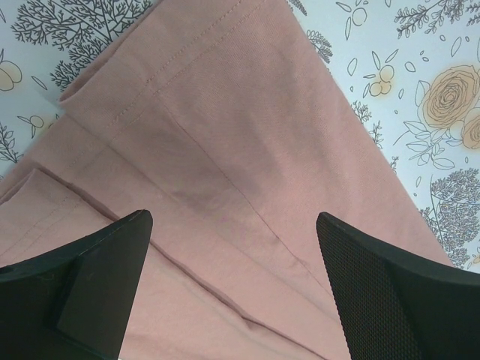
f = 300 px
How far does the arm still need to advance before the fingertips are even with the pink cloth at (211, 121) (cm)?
Looks like 4.7 cm.

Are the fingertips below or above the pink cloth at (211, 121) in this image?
The fingertips appear below the pink cloth at (211, 121) in the image.

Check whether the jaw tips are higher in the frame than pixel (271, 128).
No.

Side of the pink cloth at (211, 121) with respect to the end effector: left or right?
Left, I think.

